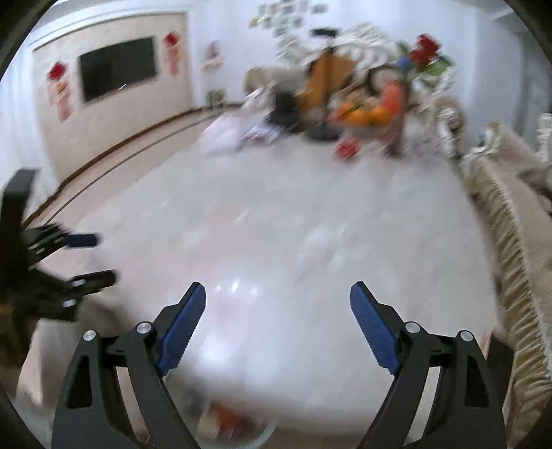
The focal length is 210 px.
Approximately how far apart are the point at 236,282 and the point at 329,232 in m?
0.140

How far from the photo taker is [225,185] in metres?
0.374

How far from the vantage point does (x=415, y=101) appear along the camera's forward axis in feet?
4.205

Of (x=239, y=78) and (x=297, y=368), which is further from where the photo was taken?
(x=239, y=78)

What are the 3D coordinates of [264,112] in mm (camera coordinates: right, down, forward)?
(-65, -513, 842)

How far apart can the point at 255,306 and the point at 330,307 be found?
77 mm

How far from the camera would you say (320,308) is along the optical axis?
7.89 inches

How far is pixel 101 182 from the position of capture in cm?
162.7

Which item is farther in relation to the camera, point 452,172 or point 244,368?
point 452,172

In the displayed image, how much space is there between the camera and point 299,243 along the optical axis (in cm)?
26.7

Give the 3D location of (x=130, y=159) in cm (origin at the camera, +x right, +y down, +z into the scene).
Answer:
(-175.0, -80.4, 194.3)

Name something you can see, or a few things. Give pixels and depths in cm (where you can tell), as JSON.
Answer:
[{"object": "pale table", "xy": [311, 242], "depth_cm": 26.8}, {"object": "dark screen", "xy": [117, 67]}]

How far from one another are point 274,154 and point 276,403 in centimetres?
46.6

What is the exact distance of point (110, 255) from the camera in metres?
0.246

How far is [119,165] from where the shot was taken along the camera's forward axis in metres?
1.875

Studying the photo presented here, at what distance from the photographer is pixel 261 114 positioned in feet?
2.658

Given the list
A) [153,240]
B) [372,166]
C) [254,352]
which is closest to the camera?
[254,352]

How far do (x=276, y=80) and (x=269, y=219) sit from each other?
1.631m
